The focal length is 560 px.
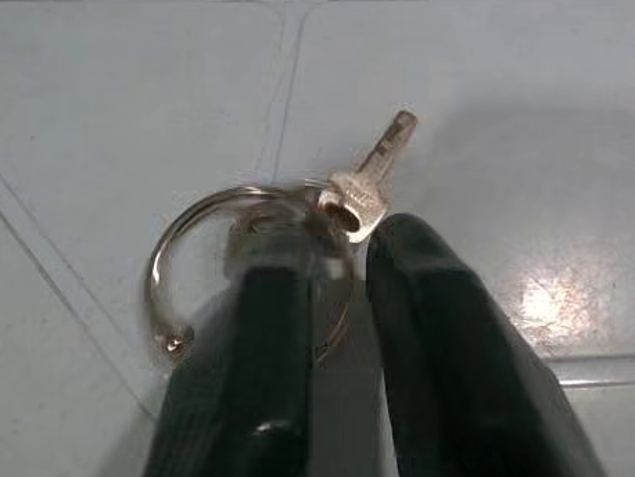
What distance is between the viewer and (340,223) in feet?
0.40

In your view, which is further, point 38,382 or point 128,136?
point 128,136

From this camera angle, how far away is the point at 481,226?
122 millimetres

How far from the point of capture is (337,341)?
114 millimetres

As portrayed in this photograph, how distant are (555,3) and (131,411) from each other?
150mm

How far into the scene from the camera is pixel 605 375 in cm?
10.6

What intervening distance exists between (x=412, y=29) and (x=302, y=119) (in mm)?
43

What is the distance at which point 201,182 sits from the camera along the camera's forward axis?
0.13m

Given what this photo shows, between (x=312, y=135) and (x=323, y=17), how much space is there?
42mm

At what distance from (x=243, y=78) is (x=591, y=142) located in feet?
0.28

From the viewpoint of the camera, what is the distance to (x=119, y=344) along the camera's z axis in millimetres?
108

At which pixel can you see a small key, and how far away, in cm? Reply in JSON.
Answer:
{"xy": [368, 179], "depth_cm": 12.4}

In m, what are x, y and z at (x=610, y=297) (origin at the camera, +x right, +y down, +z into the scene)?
(0.058, 0.012, 0.114)

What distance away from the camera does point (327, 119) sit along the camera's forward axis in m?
0.14

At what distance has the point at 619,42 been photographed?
0.490 ft

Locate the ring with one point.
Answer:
(182, 253)

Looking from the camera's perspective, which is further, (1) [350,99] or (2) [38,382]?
(1) [350,99]

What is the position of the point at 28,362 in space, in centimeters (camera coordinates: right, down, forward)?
(-5.5, 2.3, 10.7)
